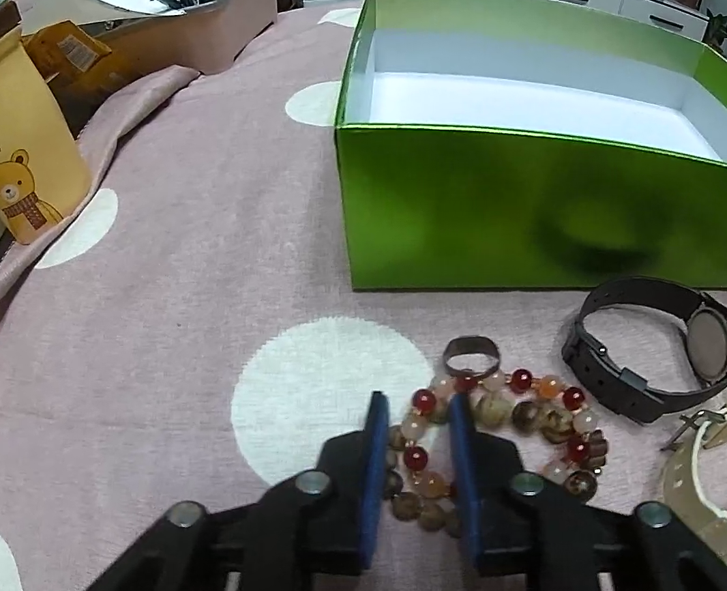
3D distance between the spot at pixel [717, 177] and the spot at pixel [282, 84] = 28.3 centimetres
distance from camera to the spot at pixel [481, 313] = 15.6 centimetres
range delta the spot at pixel [717, 177] minus the spot at pixel [302, 490] = 2.3 centimetres
the spot at pixel [610, 426] range from camera = 12.4 centimetres
the spot at pixel [282, 84] or the spot at pixel [476, 177] in front = the spot at pixel [476, 177]
the spot at pixel [180, 369] depth (from camera) = 14.7 centimetres
